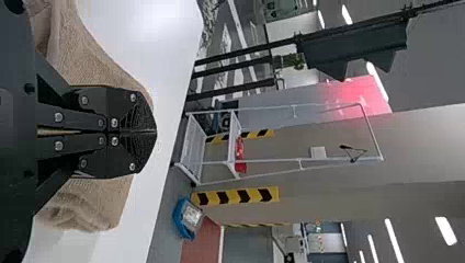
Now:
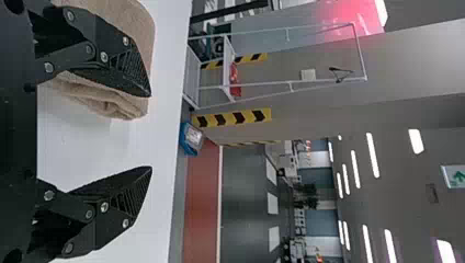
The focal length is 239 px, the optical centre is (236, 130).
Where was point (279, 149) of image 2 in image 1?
[286, 230]
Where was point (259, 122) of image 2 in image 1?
[265, 202]
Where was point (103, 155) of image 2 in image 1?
out of view
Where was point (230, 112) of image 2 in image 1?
[234, 189]
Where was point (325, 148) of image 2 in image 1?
[337, 230]
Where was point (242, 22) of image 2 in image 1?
[250, 99]
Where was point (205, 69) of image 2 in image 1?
[210, 143]
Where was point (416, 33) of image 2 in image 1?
[426, 114]
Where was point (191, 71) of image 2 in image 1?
[196, 144]
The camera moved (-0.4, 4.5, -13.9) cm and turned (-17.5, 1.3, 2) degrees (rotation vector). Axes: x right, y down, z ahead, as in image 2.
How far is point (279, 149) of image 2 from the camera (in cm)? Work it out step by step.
Match in image 1: (286, 230)
Lens distortion: small
Without the rotation = (286, 230) rotated by (17.5, -1.3, -2) degrees = (279, 150)
Shift in y = 150 − 149 = 1 px, too small to triangulate
Estimated depth ≈ 777.7 cm
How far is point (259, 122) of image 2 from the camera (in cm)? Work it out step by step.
Match in image 1: (265, 202)
Lens distortion: small
Without the rotation = (265, 202) rotated by (17.5, -1.3, -2) degrees = (260, 126)
Shift in y = 126 − 122 = 4 px, too small to triangulate
Estimated depth ≈ 230.0 cm
